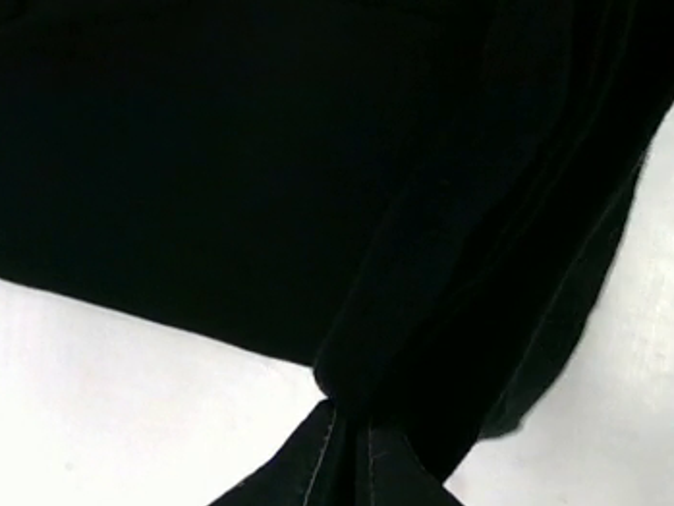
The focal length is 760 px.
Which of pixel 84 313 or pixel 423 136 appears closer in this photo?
pixel 423 136

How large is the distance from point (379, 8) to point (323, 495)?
23.0cm

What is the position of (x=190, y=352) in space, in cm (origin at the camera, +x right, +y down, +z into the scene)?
(-6.2, 4.3, 32.5)

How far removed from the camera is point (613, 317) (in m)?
0.298

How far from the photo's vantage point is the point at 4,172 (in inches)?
12.54

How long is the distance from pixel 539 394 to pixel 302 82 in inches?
6.19

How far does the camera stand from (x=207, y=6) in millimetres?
297

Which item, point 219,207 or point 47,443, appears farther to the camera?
point 47,443

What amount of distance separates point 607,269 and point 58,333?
23.3 cm

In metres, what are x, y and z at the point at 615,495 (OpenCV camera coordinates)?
(0.119, 0.103, 0.307)

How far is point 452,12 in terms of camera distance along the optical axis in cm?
28.3

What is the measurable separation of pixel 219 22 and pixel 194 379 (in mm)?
145

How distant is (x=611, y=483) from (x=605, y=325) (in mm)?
70

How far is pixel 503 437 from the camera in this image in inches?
12.24

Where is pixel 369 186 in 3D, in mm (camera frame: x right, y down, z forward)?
(13, -25, 299)

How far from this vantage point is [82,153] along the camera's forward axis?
0.313 metres

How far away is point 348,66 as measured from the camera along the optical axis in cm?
29.3

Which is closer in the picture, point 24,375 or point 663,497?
point 663,497

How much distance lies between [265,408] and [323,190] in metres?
0.097

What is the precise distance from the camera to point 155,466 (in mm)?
334

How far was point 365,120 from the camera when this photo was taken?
295 millimetres
